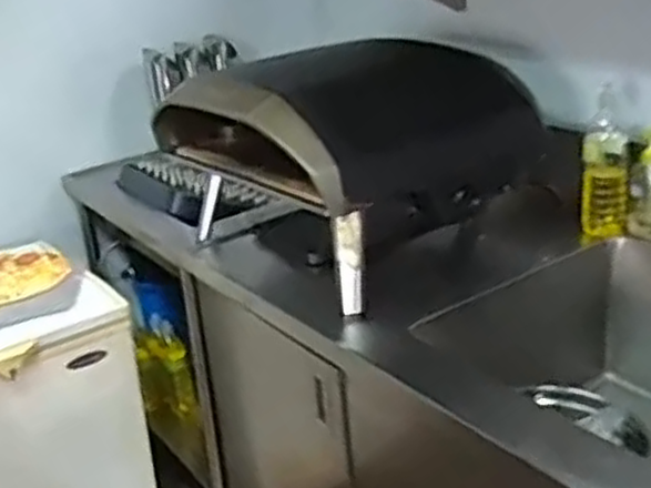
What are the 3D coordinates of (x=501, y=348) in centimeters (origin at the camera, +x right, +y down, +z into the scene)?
(39.1, 23.2, 188.4)

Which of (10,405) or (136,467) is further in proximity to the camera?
(136,467)

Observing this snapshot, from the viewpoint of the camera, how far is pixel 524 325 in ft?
6.044

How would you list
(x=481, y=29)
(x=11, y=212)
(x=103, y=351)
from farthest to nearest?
(x=11, y=212), (x=481, y=29), (x=103, y=351)

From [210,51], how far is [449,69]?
0.991 metres

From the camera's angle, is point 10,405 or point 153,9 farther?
point 153,9

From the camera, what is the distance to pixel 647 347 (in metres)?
1.572

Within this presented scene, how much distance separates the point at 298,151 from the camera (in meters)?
1.258

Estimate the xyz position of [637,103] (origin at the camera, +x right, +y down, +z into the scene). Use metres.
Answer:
(0.599, -0.270, 1.642)

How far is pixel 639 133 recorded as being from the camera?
5.254ft

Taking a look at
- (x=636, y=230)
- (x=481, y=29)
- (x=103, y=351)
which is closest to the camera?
(x=636, y=230)

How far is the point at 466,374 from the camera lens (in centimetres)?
117.0

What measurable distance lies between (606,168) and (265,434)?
0.940m

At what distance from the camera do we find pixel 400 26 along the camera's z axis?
234.5cm

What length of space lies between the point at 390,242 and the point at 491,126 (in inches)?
12.99

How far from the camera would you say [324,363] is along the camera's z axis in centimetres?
136.9

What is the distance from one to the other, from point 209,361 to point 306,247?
425mm

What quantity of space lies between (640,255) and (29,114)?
155.1cm

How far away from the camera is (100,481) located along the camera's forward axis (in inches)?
74.75

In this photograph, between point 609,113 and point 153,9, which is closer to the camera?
point 609,113

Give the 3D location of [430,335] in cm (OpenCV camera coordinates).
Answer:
(16.7, 14.6, 134.9)

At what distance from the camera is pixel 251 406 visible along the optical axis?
1.920m

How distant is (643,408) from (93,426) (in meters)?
1.137
